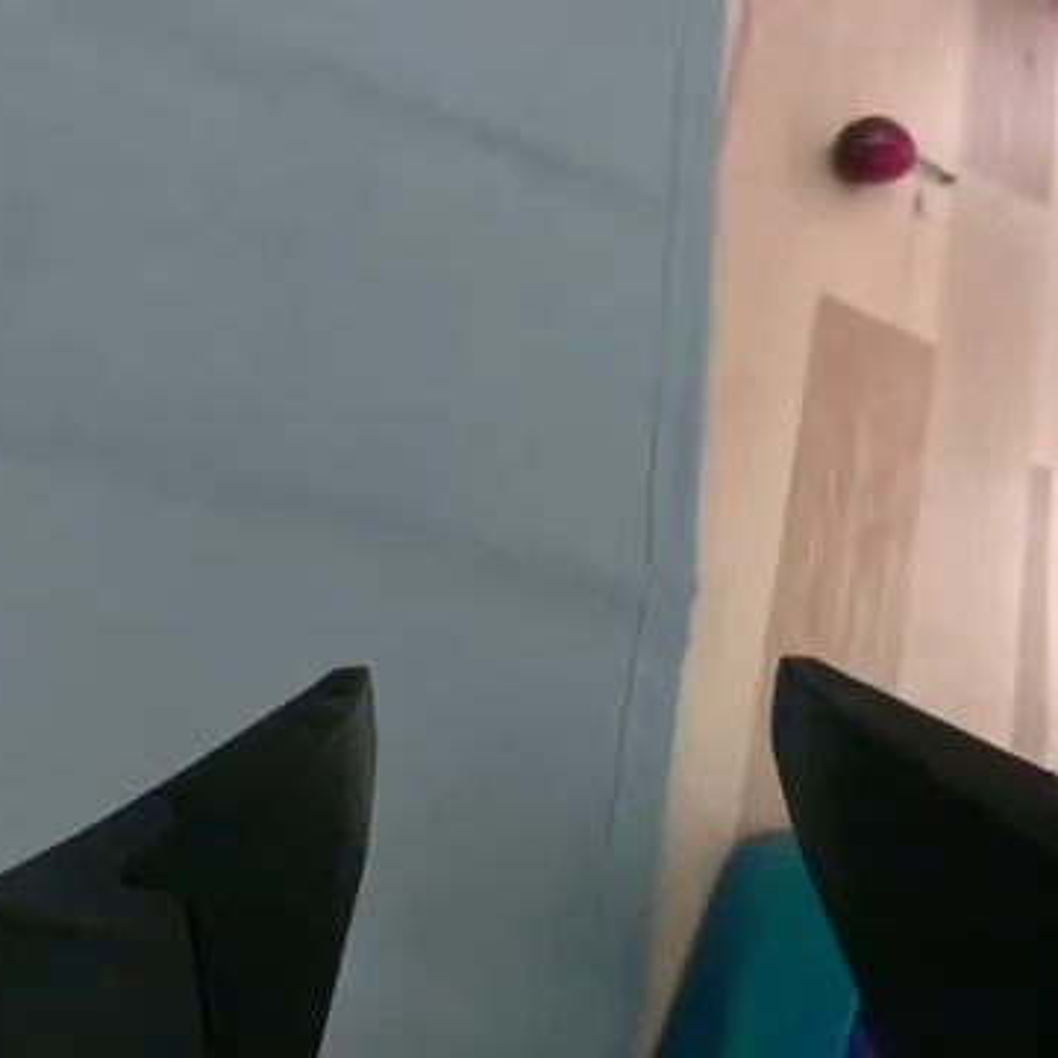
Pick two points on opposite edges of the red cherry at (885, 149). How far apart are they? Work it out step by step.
True span: about 2.5 cm
Endpoints: (833, 149), (915, 149)
Span in the image = 915 - 833 = 82 px
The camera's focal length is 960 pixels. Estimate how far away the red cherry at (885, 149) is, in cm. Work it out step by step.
Depth = focal length * true span / span in the image = 960 * 2.5 / 82 = 29.3 cm
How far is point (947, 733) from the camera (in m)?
0.084
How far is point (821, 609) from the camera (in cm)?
27.1
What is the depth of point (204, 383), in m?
0.222
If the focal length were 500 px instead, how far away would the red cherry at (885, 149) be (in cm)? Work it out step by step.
Depth = focal length * true span / span in the image = 500 * 2.5 / 82 = 15.2 cm
